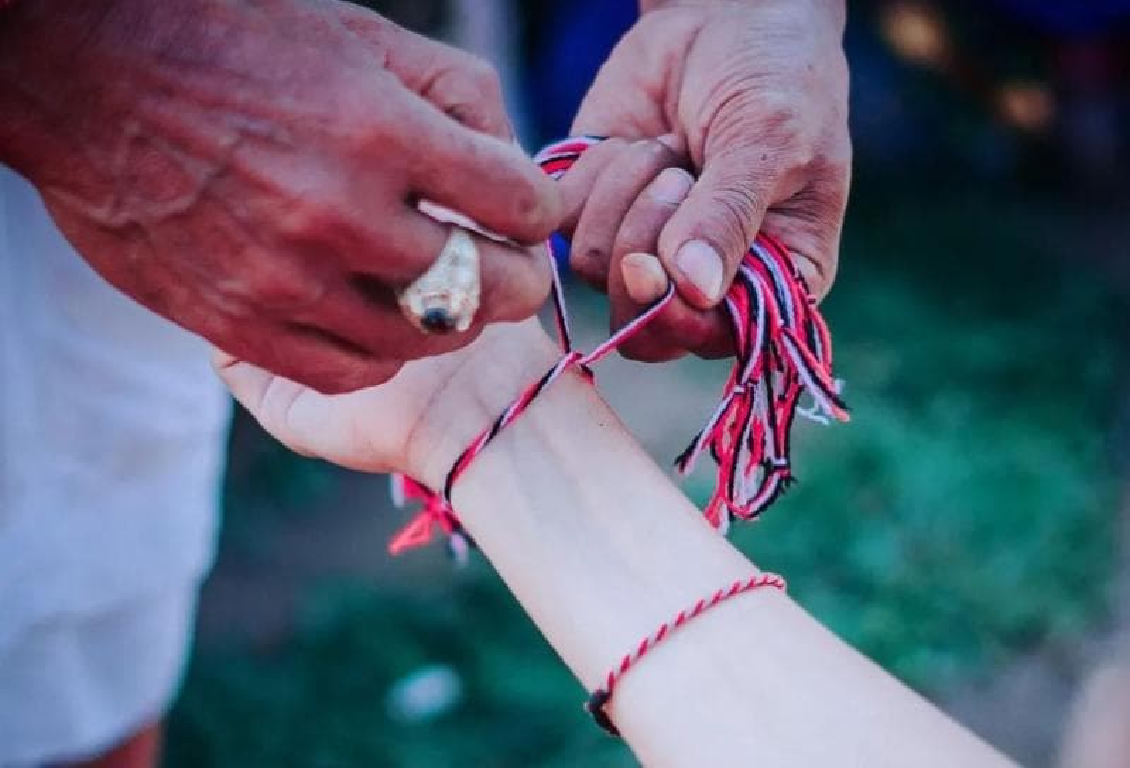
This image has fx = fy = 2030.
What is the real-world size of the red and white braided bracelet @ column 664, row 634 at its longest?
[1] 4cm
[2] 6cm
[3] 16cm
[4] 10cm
2
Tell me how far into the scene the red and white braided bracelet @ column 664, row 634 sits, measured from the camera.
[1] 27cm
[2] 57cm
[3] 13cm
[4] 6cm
2
